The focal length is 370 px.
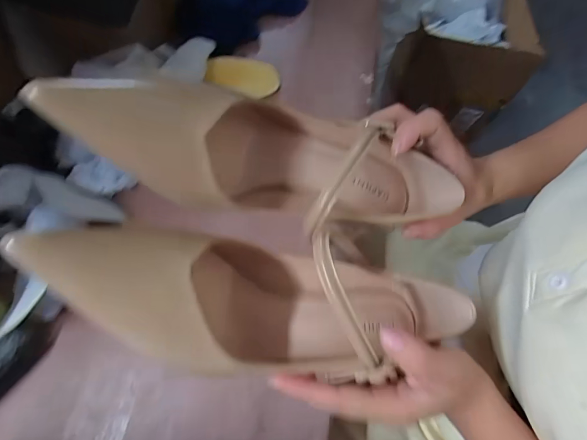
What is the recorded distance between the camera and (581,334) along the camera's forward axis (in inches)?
8.21

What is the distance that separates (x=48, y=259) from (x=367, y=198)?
0.680 ft

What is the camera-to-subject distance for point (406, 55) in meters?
0.965

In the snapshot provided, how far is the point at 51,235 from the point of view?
0.177m

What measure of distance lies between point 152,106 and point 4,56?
405mm

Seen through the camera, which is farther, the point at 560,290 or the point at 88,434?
the point at 88,434

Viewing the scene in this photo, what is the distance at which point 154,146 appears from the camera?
0.197m

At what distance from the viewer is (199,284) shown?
248 mm

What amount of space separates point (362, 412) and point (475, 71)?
3.600ft

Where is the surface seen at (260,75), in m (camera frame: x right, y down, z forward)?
(-0.043, -0.194, 0.498)

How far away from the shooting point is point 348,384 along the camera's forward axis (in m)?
0.226

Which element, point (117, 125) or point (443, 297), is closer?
point (117, 125)

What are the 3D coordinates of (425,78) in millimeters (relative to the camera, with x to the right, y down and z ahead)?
(385, -411, 1040)

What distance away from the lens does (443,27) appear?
3.525 feet

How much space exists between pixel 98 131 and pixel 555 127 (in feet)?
1.324

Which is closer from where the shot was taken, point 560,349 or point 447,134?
point 560,349

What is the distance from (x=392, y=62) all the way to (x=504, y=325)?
87.5 cm

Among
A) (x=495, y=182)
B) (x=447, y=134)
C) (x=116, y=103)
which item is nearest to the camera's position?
(x=116, y=103)

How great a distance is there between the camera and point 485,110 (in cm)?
112.8

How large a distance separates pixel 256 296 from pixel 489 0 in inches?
49.39

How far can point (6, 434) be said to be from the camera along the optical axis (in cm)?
36.0

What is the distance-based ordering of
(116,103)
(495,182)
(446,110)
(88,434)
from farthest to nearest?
1. (446,110)
2. (88,434)
3. (495,182)
4. (116,103)

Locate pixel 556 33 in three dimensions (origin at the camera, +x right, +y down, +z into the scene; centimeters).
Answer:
(120.8, -85.5, 159.7)
